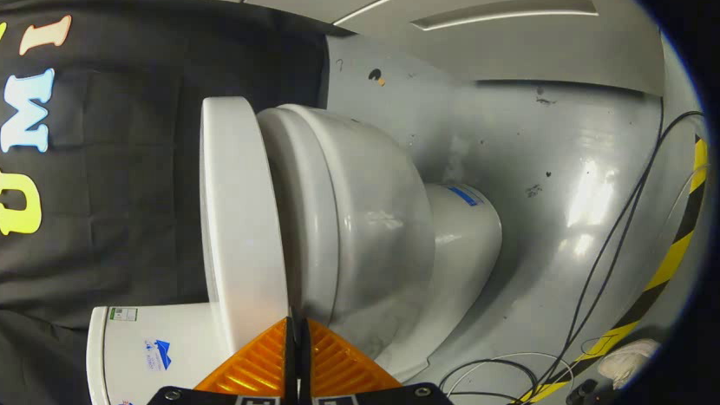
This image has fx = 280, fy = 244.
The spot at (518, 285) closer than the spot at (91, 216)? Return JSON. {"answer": true}
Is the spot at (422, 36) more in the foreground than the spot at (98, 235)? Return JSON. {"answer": true}
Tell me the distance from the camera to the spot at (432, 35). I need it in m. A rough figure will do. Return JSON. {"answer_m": 0.28}
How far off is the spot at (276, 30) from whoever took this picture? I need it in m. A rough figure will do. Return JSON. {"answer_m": 0.92}
